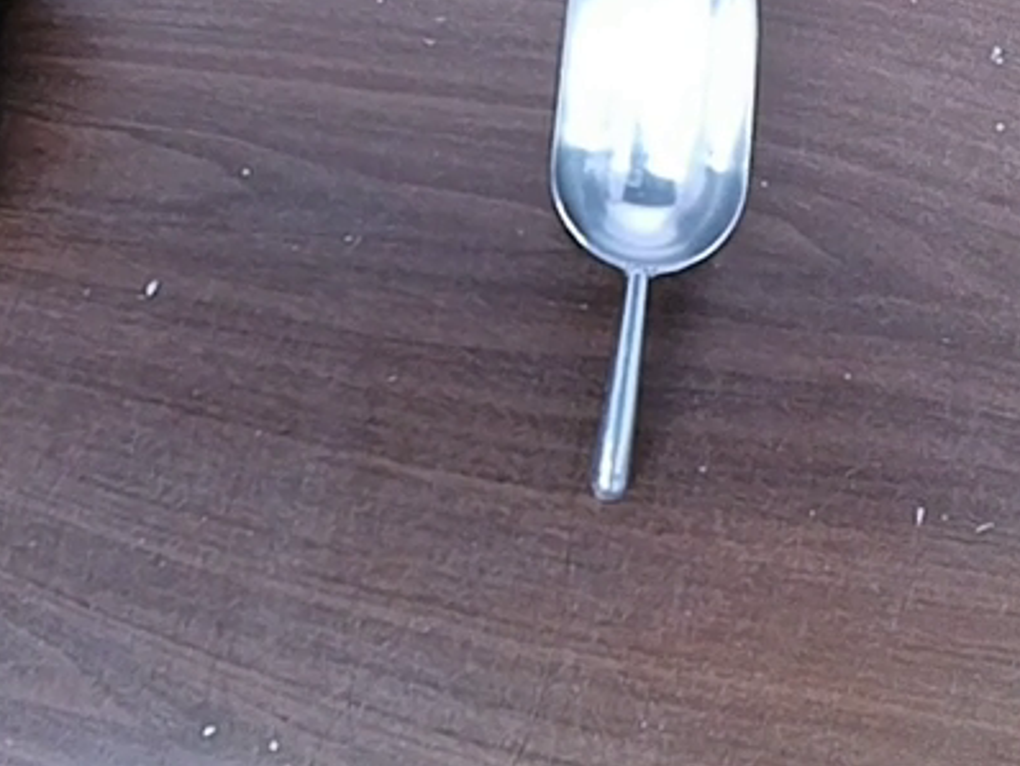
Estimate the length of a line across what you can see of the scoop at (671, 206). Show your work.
Physical span ~ 5.5 cm
Endpoints: (553, 196), (742, 213)
Span in pixels = sqrt((742 - 553)**2 + (213 - 196)**2) = 190 px
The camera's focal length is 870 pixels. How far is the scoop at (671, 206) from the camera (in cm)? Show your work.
Depth = focal length * physical span / span in pixels = 870 * 5.5 / 190 = 25.2 cm
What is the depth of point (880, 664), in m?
0.227
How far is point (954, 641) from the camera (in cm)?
22.5
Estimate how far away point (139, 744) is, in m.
0.252
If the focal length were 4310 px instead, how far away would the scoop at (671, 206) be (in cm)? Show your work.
Depth = focal length * physical span / span in pixels = 4310 * 5.5 / 190 = 124.8 cm
